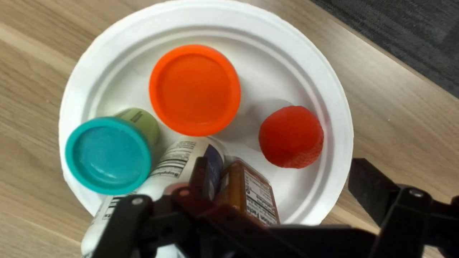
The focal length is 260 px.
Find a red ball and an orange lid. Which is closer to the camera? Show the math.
Red ball: at (291, 137), depth ≈ 17.3 cm
Orange lid: at (195, 90), depth ≈ 14.2 cm
Depths: 14.2 < 17.3
Answer: orange lid
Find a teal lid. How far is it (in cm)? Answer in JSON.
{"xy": [108, 155], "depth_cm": 16.1}
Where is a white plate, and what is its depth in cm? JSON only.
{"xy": [338, 118], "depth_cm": 18.6}
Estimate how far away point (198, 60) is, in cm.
13.6
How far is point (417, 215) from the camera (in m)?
0.093
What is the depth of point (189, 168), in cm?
15.7
